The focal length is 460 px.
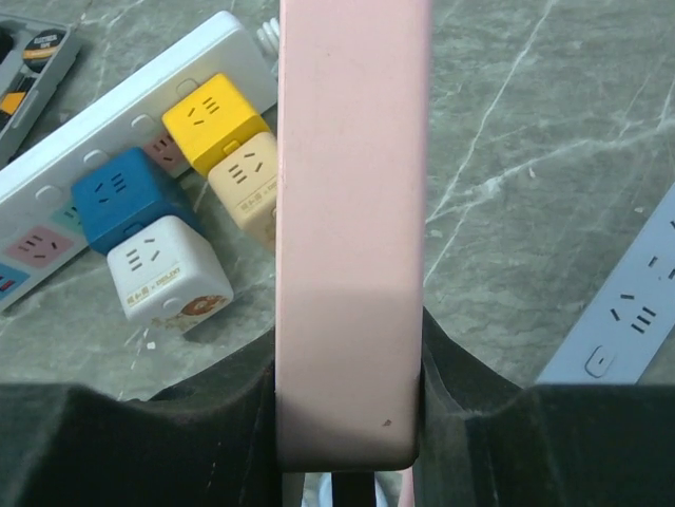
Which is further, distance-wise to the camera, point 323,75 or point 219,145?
point 219,145

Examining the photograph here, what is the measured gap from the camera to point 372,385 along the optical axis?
8.9cm

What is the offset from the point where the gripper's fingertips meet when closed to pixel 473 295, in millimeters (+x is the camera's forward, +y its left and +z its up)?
(162, -86, -11)

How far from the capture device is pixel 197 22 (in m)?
0.47

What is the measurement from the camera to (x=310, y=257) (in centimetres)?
8.8

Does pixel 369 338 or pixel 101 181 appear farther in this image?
pixel 101 181

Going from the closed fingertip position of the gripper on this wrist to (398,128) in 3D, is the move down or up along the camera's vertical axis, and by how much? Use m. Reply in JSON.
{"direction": "up", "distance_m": 0.042}

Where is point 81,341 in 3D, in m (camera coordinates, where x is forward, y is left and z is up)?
(0.377, 0.200, -0.069)

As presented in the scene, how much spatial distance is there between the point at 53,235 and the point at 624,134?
0.44 metres

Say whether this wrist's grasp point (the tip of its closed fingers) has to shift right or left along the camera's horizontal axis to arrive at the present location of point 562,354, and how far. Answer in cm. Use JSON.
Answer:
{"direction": "right", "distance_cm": 12.5}

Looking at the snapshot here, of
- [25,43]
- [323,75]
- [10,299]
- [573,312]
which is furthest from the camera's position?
[25,43]

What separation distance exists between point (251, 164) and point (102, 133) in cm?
11.2

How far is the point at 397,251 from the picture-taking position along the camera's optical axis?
0.09 m

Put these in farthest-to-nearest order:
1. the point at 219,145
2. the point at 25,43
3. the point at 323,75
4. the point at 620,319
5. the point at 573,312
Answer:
1. the point at 25,43
2. the point at 219,145
3. the point at 573,312
4. the point at 620,319
5. the point at 323,75

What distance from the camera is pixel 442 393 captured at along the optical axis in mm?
73

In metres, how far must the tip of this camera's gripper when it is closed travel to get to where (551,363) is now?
0.17

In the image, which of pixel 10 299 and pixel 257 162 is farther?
pixel 10 299

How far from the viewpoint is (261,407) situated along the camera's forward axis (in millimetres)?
68

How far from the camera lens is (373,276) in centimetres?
8.8

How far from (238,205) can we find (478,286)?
0.563ft

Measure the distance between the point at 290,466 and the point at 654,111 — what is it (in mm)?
368

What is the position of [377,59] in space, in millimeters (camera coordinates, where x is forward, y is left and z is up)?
(86, -8, 37)

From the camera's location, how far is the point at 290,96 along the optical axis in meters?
0.09

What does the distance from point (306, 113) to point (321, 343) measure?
0.144ft

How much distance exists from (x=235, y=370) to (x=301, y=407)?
14 mm

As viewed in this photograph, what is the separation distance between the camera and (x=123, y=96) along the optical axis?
1.122 ft

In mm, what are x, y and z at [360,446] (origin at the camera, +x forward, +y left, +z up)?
(90, -5, -38)
